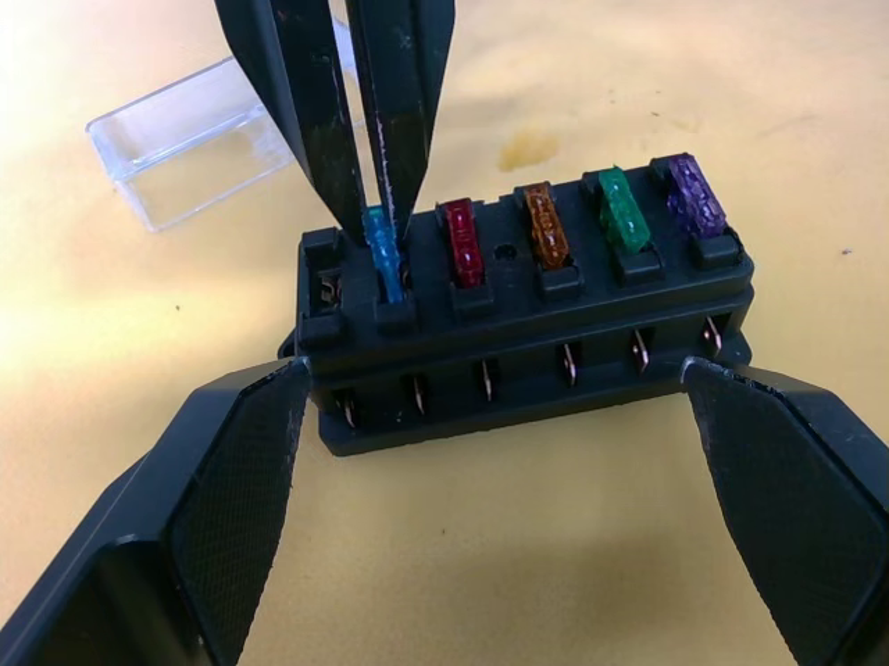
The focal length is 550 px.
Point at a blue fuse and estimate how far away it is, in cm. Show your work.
Pixel: (378, 228)
Endpoints: (375, 206), (394, 301)
Apparent size = √((394 − 375)² + (301 − 206)²) = 97 px
Real size ≈ 2.1 cm
Depth = focal length × real size / apparent size = 550 × 2.1 / 97 = 11.9 cm
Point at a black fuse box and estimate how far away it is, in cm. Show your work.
Pixel: (529, 346)
Endpoints: (297, 353), (748, 258)
Apparent size = √((748 − 297)² + (353 − 258)²) = 461 px
Real size ≈ 9.7 cm
Depth = focal length × real size / apparent size = 550 × 9.7 / 461 = 11.6 cm
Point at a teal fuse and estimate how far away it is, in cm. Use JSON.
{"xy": [621, 218], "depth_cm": 12.0}
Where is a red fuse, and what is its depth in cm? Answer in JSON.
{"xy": [459, 211], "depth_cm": 12.5}
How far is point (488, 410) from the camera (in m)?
0.124
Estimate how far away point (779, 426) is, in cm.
7.3
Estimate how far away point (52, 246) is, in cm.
18.2
